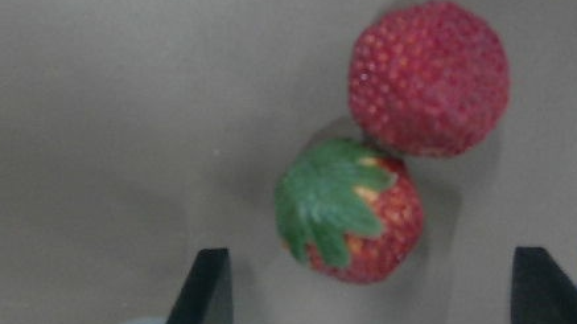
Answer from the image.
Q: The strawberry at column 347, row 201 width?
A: About 1.3 inches
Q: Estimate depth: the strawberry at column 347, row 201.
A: About 4.9 inches
